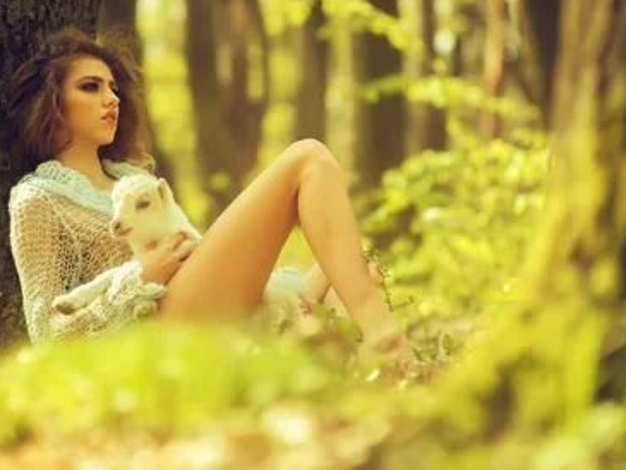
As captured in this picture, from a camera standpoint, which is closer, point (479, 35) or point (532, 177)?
point (532, 177)

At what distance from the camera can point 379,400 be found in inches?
110

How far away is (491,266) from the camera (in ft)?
27.2

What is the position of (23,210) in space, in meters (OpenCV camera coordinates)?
(-1.21, -0.10, 4.87)

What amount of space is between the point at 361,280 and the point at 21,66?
6.05 feet

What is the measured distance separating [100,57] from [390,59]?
5.33 m

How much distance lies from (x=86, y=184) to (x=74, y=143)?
261mm

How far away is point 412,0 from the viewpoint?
78.9 feet

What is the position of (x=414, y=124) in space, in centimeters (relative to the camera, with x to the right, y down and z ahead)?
(155, -170, 1819)

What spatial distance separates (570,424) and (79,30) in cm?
356

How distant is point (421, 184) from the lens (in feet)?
26.1

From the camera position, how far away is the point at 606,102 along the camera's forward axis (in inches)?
113

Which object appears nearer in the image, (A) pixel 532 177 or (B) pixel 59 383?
(B) pixel 59 383

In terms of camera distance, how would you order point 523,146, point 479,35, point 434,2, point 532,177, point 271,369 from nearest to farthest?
point 271,369 → point 532,177 → point 523,146 → point 434,2 → point 479,35

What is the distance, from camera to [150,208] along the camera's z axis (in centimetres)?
489

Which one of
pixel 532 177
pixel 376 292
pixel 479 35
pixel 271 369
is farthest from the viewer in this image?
pixel 479 35

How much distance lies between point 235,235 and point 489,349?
2017 mm

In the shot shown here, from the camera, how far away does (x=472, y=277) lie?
8478 millimetres

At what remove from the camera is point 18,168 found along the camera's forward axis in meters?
5.25

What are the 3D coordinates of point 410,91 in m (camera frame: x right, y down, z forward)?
(0.71, -1.05, 8.65)

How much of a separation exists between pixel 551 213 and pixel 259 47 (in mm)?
13423

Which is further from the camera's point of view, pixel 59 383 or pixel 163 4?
pixel 163 4

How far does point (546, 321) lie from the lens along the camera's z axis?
2.84 meters
